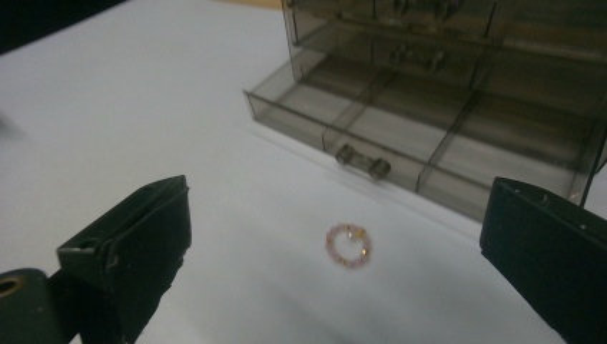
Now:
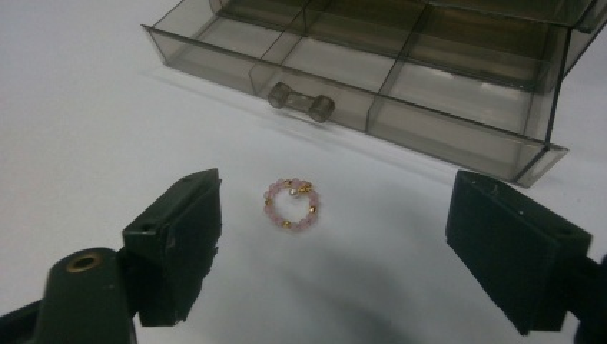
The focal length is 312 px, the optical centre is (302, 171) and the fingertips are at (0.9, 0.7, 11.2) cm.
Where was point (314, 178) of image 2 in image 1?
[368, 226]
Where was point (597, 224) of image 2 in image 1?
out of view
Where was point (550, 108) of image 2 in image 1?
[585, 185]
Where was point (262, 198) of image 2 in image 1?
[324, 237]
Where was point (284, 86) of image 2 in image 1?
[349, 149]
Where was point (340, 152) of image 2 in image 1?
[392, 207]
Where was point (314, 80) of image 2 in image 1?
[374, 147]
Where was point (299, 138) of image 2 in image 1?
[359, 191]
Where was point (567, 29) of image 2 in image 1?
[605, 126]
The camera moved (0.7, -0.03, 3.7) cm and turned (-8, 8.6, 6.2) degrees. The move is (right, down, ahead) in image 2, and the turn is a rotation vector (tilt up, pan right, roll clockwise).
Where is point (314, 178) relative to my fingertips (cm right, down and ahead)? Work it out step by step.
Match in image 1: (368, 226)
Lens distortion: small, but the parallax is too slight for a reliable depth
Estimated depth ≈ 15.5 cm
Right of the camera = (x − centre x) × depth / focal length = (314 − 302) × 15.5 / 312 = 0.6 cm
Down from the camera = (y − centre y) × depth / focal length = (178 − 171) × 15.5 / 312 = 0.3 cm
From the fingertips = (right, down, depth) − fingertips = (0.6, 0.3, 15.5) − (0.9, 0.7, 11.2) = (-0.3, -0.4, 4.3) cm
Would the fingertips close on that exact spot? no
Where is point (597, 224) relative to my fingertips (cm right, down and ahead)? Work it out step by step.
Match in image 1: out of view, so can't triangulate
Estimated depth ≈ 13.1 cm
Right of the camera = (x − centre x) × depth / focal length = (597 − 302) × 13.1 / 312 = 12.4 cm
Down from the camera = (y − centre y) × depth / focal length = (224 − 171) × 13.1 / 312 = 2.2 cm
From the fingertips = (right, down, depth) − fingertips = (12.4, 2.2, 13.1) − (0.9, 0.7, 11.2) = (11.5, 1.5, 1.9) cm
Would the fingertips close on that exact spot? no
